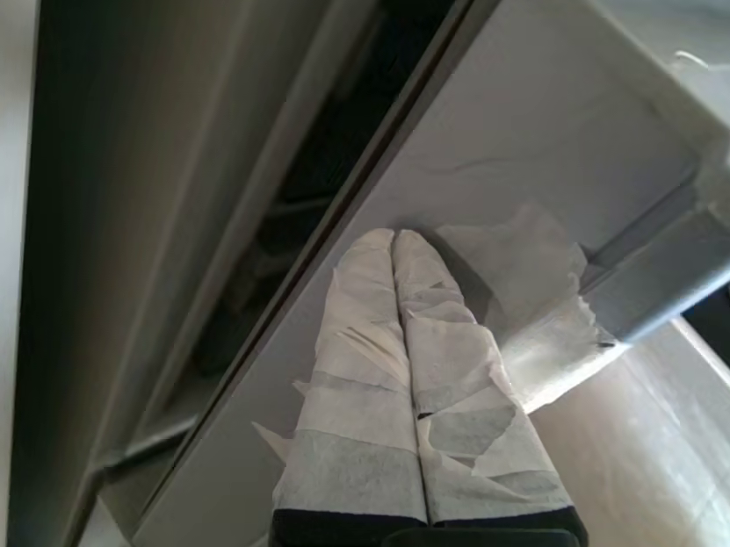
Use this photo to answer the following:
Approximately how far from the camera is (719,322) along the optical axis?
0.705 metres

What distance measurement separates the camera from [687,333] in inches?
26.05

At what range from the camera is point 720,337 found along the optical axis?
27.09 inches

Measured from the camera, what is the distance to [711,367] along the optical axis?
0.657m
